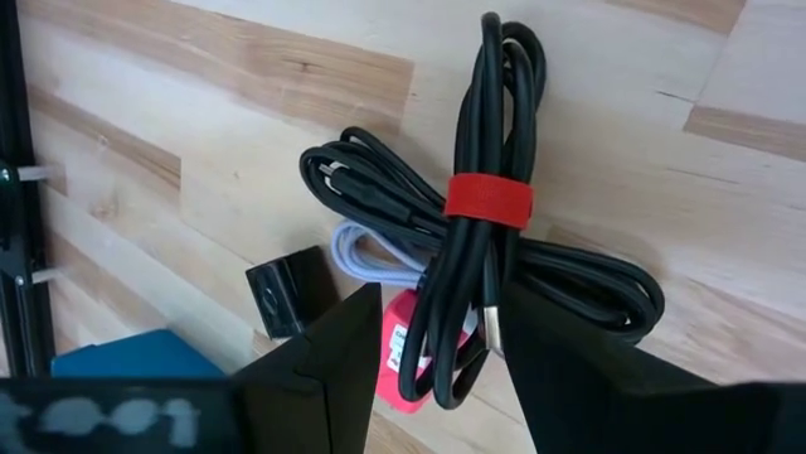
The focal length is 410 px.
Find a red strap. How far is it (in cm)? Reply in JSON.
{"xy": [488, 199], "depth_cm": 12.0}
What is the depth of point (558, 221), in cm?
15.3
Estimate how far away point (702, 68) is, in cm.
12.2
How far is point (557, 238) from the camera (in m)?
0.155
